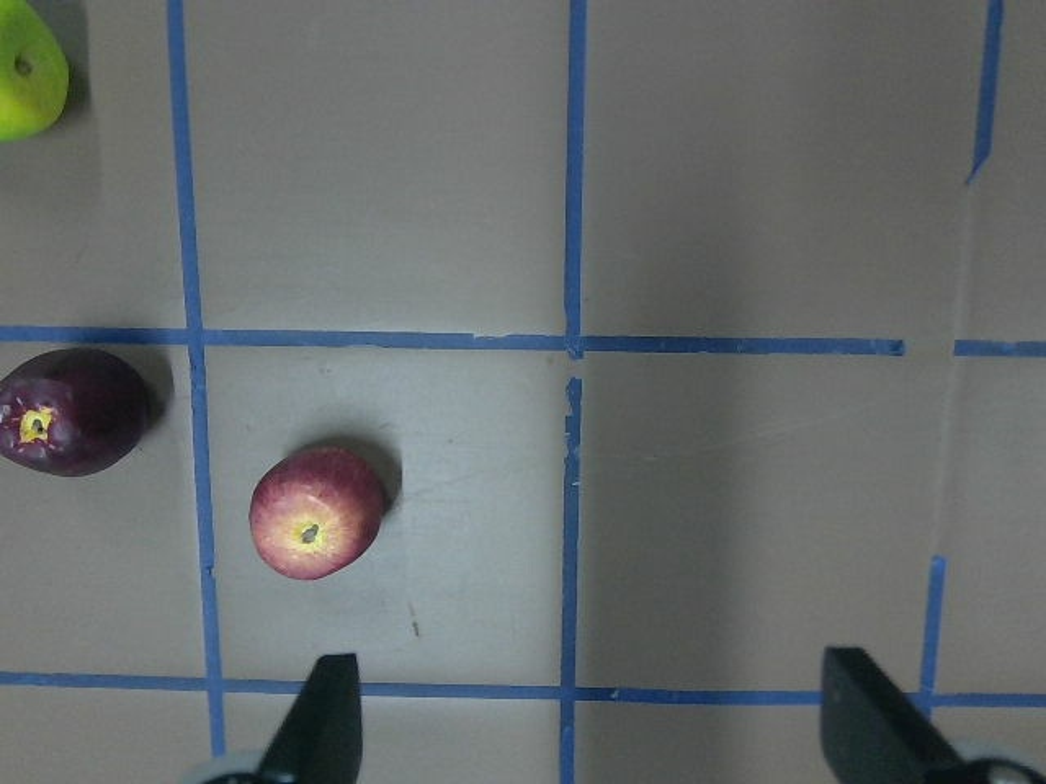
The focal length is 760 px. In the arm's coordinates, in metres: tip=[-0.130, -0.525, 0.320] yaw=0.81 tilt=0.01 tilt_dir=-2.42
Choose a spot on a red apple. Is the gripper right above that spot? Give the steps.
Red apple: pixel (317, 505)
Where the gripper would land: (555, 427)
Gap right in the image ≈ -0.138 m
Gap up in the image ≈ -0.033 m
Image right, in the arm's axes = (cos(yaw), sin(yaw)) = (cos(0.81), sin(0.81)) = (0.689, 0.724)
Image up, in the arm's axes = (-sin(yaw), cos(yaw)) = (-0.724, 0.689)
Move = gap right * image right + gap up * image up = -0.138 * (0.689, 0.724) + (-0.033) * (-0.724, 0.689) = (-0.071, -0.123) m
Target = tip + move = (-0.130, -0.525) + (-0.071, -0.123) = (-0.201, -0.648) m
Distance to move = sqrt((-0.071)^2 + (-0.123)^2) = 0.142 m
Lined up (within 0.02 m)? 0.142 >= 0.02, so no
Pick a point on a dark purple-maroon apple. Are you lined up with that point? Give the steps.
Dark purple-maroon apple: pixel (74, 404)
Where the gripper would land: (555, 427)
Gap right in the image ≈ -0.267 m
Gap up in the image ≈ 0.030 m
Image right, in the arm's axes = (cos(yaw), sin(yaw)) = (cos(0.81), sin(0.81)) = (0.689, 0.724)
Image up, in the arm's axes = (-sin(yaw), cos(yaw)) = (-0.724, 0.689)
Move = gap right * image right + gap up * image up = -0.267 * (0.689, 0.724) + 0.030 * (-0.724, 0.689) = (-0.206, -0.173) m
Target = tip + move = (-0.130, -0.525) + (-0.206, -0.173) = (-0.336, -0.698) m
Distance to move = sqrt((-0.206)^2 + (-0.173)^2) = 0.269 m
Lined up (within 0.02 m)? 0.269 >= 0.02, so no
